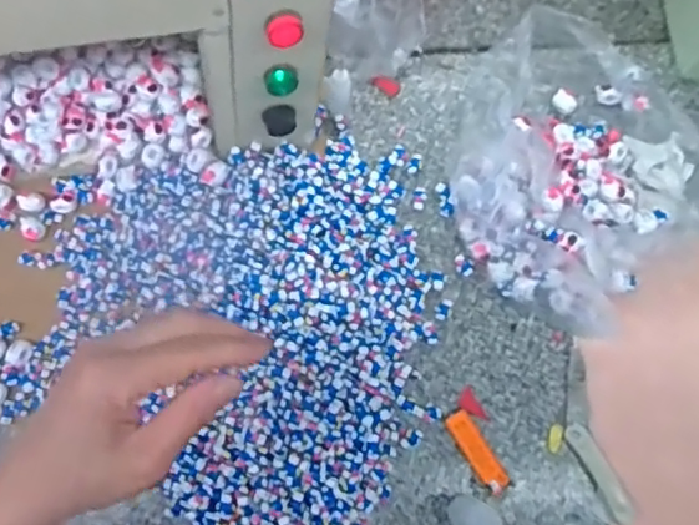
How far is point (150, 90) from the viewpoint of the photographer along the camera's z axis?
69.2 centimetres

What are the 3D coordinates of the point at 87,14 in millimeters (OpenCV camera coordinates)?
(-187, -177, 497)

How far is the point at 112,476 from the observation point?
0.320 meters

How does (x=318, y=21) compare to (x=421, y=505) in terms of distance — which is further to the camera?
(x=421, y=505)

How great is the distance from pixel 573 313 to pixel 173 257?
1.288 ft

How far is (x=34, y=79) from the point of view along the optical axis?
692mm

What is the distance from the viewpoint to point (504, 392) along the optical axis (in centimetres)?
72.2

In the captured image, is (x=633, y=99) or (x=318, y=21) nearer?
(x=318, y=21)

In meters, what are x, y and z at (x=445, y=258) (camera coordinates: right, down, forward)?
(0.097, -0.004, 0.755)

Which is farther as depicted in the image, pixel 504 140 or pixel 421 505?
pixel 504 140

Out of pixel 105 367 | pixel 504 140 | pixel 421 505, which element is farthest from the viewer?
pixel 504 140

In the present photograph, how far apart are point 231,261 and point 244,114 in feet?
0.461

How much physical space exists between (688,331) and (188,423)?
0.574 meters

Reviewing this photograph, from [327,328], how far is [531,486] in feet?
0.795

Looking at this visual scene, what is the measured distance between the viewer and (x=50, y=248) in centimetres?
70.7

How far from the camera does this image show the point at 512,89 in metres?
0.797

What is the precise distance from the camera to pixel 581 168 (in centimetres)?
77.8

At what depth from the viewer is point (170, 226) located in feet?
2.299

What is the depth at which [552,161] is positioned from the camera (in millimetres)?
750

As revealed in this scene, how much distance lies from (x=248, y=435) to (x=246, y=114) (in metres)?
0.299

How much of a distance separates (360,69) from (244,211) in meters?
0.221

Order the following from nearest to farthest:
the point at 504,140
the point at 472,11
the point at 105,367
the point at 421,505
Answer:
1. the point at 105,367
2. the point at 421,505
3. the point at 504,140
4. the point at 472,11

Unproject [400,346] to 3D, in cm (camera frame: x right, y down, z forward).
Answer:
(4.8, 8.1, 70.8)
